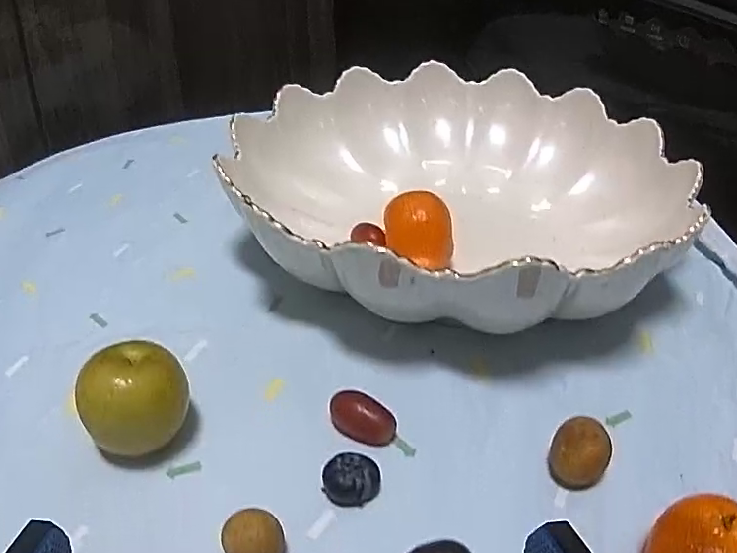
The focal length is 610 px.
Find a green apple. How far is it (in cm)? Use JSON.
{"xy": [132, 386], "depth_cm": 22.7}
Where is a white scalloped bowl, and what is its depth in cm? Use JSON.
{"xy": [569, 204], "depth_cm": 36.7}
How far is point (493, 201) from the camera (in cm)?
38.0
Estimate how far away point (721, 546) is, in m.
0.157
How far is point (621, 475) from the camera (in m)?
0.222
